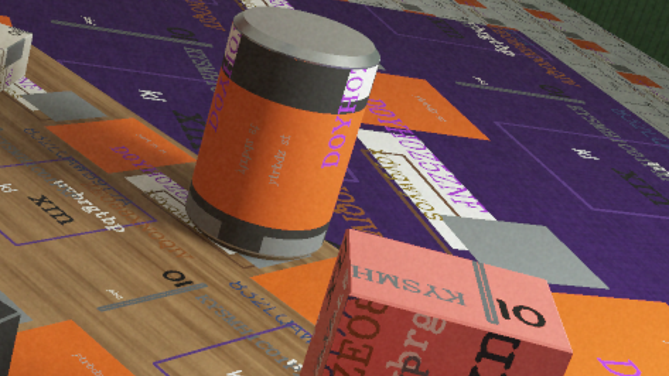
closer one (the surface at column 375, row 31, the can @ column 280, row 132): the can @ column 280, row 132
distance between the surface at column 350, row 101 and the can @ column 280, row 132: 0.036 meters
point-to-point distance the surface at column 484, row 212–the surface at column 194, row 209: 0.212 meters
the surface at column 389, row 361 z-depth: 0.381 meters
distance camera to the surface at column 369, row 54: 0.580 meters
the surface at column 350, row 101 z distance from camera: 0.575 meters
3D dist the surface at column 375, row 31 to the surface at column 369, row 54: 0.493 meters
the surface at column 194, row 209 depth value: 0.605 meters
